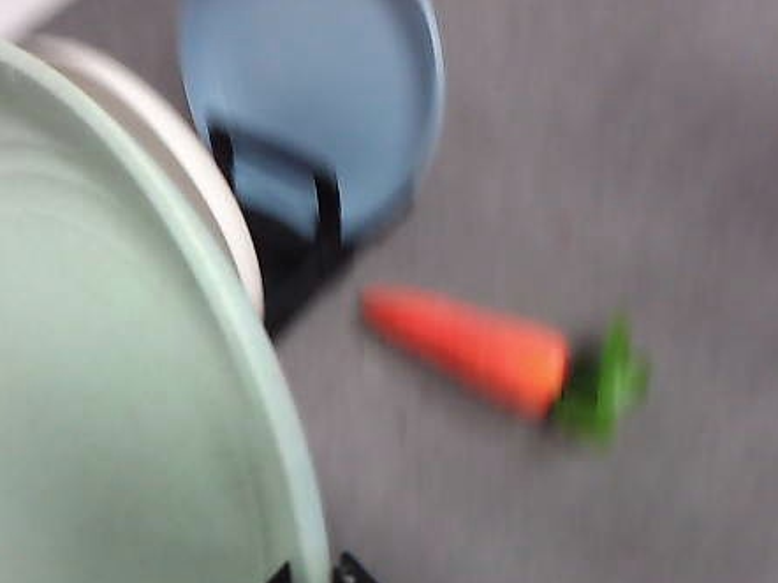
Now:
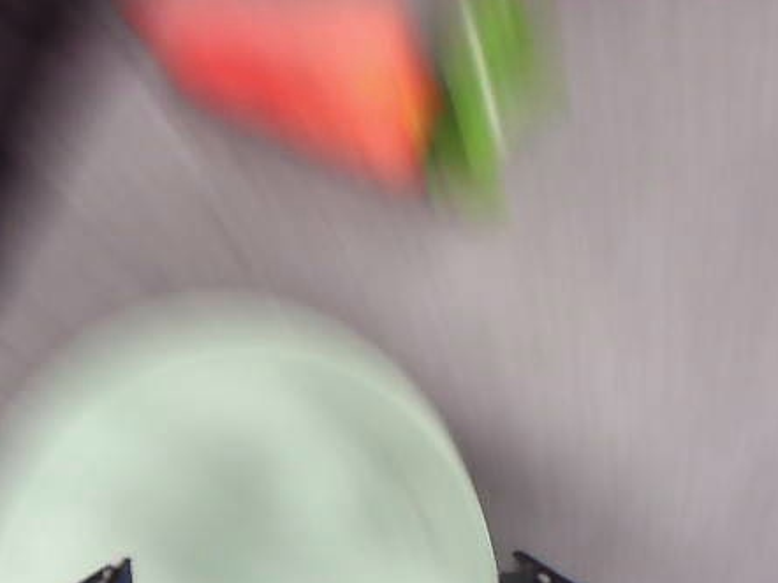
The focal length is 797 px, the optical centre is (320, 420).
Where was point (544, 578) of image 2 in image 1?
on the gripper
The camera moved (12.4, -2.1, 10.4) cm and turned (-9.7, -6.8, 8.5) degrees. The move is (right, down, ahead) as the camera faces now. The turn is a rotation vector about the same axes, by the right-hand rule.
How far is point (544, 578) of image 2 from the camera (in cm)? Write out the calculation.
Same point in image 1: it moves with the camera, so can't triangulate
Depth ≈ 11.8 cm
